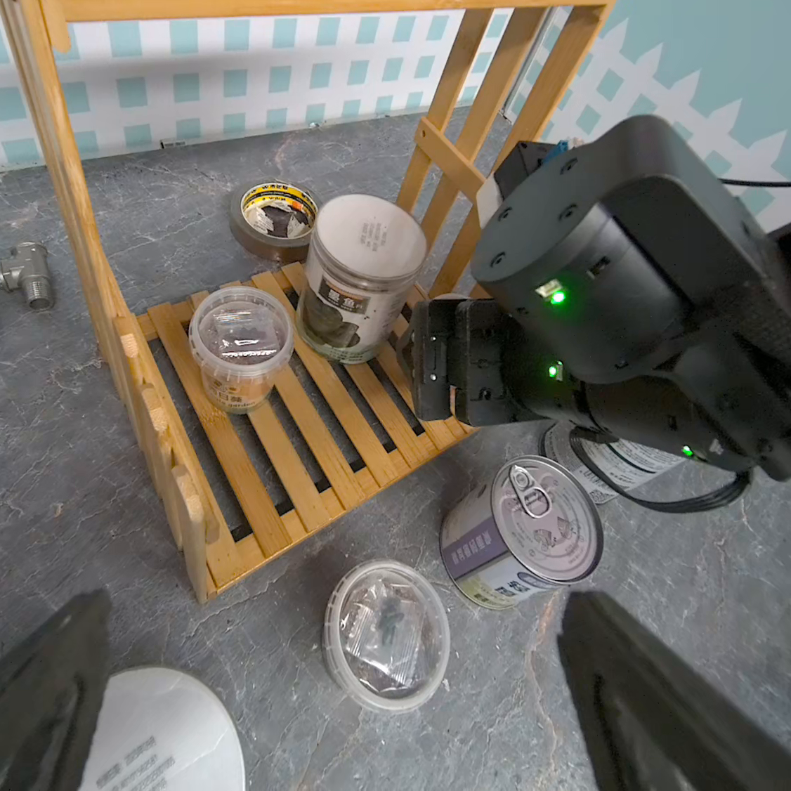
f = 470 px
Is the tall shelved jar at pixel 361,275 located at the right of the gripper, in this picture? yes
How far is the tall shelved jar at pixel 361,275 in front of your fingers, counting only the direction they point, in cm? approx. 24 cm
